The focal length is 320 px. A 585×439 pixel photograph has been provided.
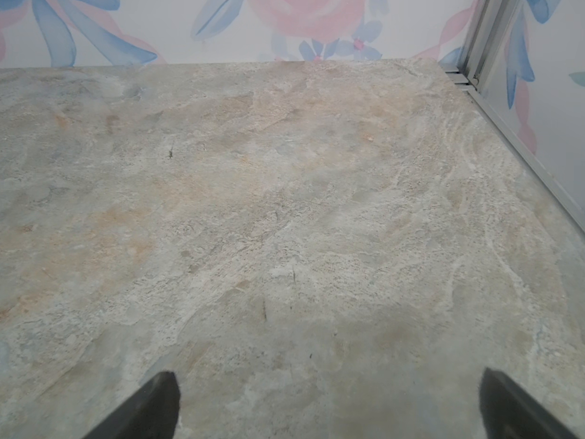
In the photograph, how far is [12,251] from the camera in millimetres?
227

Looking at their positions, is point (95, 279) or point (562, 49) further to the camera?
point (562, 49)

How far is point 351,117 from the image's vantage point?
31.5 cm

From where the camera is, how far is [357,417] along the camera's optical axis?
0.514 feet

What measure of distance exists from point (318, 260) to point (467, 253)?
0.345 feet

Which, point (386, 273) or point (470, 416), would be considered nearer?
point (470, 416)

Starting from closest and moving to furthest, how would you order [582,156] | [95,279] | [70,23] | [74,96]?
[95,279], [582,156], [74,96], [70,23]

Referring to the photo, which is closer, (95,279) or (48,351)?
(48,351)

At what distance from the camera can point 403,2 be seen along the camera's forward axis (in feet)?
1.224

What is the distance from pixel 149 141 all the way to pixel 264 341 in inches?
7.99

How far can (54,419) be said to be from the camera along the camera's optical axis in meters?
0.166

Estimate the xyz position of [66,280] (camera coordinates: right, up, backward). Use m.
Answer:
(-0.134, -0.034, -0.212)

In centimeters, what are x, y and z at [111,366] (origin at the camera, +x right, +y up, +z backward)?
(-9.1, -7.1, -17.9)

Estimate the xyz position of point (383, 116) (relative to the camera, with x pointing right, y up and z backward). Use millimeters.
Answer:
(94, 100, -317)

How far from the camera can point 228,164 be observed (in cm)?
27.4

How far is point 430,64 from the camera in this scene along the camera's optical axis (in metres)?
0.386

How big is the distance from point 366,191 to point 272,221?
0.079 meters

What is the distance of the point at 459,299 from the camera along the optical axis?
191 millimetres

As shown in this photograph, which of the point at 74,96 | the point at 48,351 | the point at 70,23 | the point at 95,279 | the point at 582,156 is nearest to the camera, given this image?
the point at 48,351

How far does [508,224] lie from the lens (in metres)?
0.226

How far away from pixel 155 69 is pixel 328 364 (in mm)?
353

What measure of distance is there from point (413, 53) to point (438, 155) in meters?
0.216

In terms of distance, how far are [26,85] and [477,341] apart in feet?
1.513
